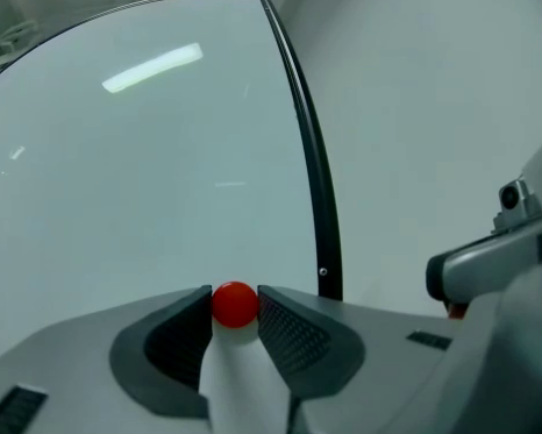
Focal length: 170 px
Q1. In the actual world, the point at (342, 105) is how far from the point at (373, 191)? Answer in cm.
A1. It's about 58.5 centimeters.

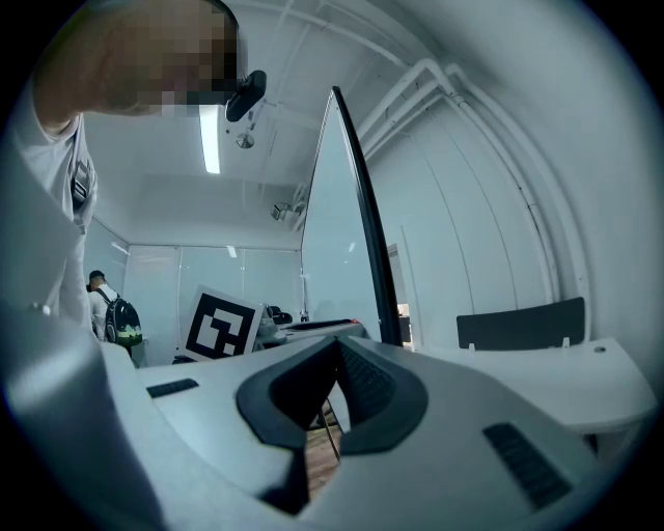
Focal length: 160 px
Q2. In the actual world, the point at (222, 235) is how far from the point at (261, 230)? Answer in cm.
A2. It's about 76.9 centimeters.

